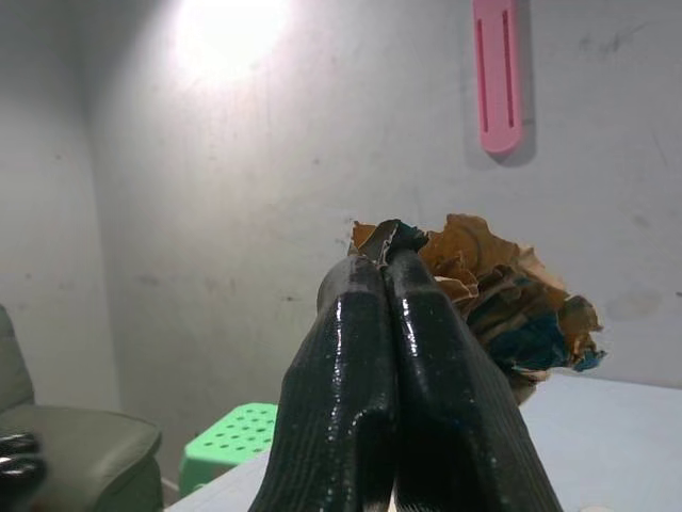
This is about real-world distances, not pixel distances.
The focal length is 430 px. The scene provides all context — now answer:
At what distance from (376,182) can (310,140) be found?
0.20 metres

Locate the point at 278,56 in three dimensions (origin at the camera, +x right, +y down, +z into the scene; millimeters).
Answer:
(-148, -481, 1044)

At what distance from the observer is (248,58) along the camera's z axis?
109.9cm

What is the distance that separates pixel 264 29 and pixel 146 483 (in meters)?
1.09

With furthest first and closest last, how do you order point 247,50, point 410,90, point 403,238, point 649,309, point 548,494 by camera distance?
1. point 247,50
2. point 410,90
3. point 649,309
4. point 403,238
5. point 548,494

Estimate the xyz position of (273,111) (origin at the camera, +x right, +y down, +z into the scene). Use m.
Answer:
(-0.165, -0.353, 1.068)

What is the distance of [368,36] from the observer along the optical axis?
905 millimetres

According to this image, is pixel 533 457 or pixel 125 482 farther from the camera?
pixel 125 482

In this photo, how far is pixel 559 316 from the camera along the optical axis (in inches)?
4.61

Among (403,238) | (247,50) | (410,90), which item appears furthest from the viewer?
(247,50)

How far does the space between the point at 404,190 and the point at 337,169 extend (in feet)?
0.56

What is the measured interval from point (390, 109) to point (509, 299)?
84.1 cm

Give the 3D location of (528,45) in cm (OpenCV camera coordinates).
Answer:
(32.6, -36.0, 73.7)

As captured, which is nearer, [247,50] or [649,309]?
[649,309]

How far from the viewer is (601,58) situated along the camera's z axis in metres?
0.69

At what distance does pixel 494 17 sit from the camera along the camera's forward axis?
0.76 metres

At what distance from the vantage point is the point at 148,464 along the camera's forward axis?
3.082ft

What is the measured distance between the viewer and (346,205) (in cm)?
98.1

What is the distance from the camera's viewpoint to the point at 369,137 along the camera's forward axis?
36.48 inches

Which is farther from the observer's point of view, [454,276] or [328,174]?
[328,174]

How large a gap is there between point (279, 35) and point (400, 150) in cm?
43.8

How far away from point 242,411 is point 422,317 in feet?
3.42

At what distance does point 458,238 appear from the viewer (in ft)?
0.38
